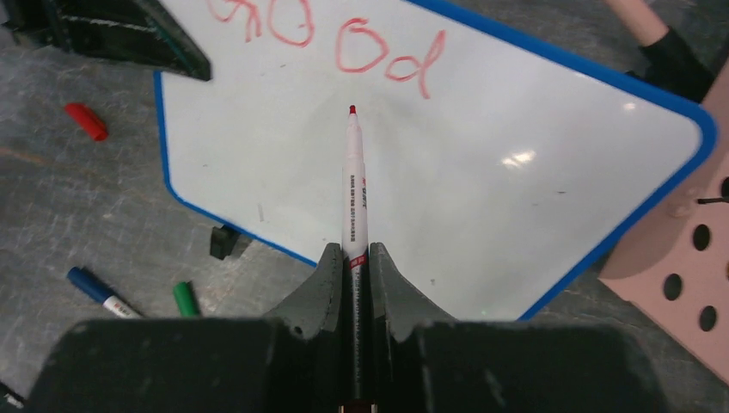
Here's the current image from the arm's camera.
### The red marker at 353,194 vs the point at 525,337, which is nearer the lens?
the point at 525,337

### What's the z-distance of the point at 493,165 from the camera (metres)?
about 0.21 m

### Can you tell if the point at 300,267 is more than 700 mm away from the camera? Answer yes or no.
no

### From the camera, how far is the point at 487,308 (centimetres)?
about 27 cm

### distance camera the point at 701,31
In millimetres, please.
about 354 mm

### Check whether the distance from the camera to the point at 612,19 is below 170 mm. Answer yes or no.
no

